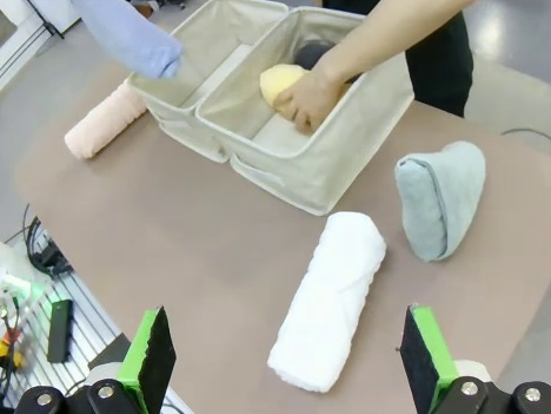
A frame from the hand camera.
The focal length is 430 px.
Would the centre of the photo get closer to the pink roll at 114,115 if the pink roll at 114,115 were nudged slightly leftward?
Answer:
no
If the photo is flipped horizontally, on which side of the pink roll at 114,115 would the white roll at 310,352 appear: right or left?
Answer:
left
